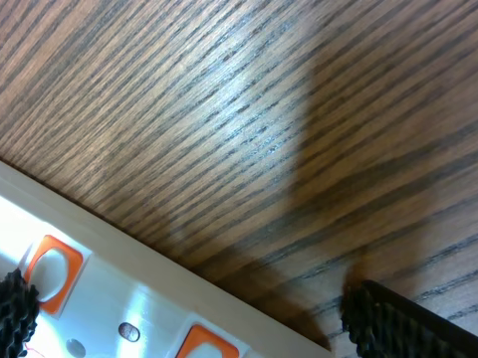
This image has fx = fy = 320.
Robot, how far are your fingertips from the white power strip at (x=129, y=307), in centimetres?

Something like 2.1 centimetres.

